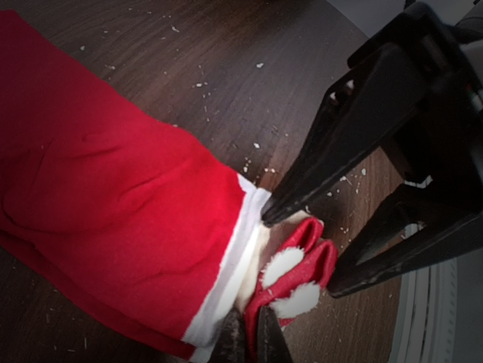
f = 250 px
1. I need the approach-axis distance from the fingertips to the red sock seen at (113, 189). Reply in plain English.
Along where the gripper points, the separation between its tips and the red sock seen at (113, 189) is 1.5cm.
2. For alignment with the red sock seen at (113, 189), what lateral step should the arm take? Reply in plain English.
The side-to-side move that centers the gripper on the red sock seen at (113, 189) is 5.2cm to the left.
